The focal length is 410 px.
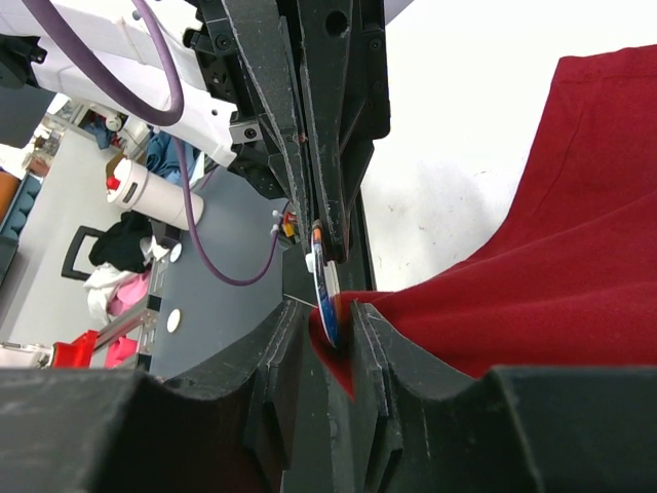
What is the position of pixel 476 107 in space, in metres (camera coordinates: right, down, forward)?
(0.156, -0.143, 0.417)

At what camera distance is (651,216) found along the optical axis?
256 mm

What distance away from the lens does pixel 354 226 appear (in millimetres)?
481

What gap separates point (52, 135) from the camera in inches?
90.18

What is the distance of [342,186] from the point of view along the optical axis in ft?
0.496

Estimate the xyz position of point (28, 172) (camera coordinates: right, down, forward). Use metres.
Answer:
(-1.598, -0.391, 2.141)

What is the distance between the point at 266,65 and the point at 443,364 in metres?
0.114

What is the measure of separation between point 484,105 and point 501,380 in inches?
17.10

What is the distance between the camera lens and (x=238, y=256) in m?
0.647

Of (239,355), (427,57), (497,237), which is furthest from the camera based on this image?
(427,57)

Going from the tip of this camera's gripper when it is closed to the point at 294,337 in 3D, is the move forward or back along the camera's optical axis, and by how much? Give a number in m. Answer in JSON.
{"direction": "back", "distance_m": 0.038}

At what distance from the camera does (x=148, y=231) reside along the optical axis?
1.114 m

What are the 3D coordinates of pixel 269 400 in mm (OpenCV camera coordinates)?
(-10, 27, 71)

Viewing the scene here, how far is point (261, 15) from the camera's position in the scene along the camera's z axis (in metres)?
0.139

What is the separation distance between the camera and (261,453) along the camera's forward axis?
0.062 m

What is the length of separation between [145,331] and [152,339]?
0.041 m

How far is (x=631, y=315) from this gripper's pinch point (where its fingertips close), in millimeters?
187

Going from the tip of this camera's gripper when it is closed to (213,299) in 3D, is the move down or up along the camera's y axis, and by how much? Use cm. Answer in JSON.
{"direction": "down", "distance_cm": 6.9}

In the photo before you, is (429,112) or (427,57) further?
(427,57)

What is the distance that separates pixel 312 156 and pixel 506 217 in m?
0.255

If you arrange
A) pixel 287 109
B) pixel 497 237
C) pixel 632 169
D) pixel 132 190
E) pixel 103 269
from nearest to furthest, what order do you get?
pixel 287 109 → pixel 632 169 → pixel 497 237 → pixel 132 190 → pixel 103 269

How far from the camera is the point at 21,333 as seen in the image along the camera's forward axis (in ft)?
5.970

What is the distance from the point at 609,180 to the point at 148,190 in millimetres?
686

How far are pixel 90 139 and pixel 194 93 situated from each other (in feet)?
8.000

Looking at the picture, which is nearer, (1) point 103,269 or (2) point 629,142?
(2) point 629,142

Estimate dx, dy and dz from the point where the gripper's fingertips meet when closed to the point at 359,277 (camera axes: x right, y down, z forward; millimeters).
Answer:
(39, 17, 291)

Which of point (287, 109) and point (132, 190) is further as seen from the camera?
point (132, 190)
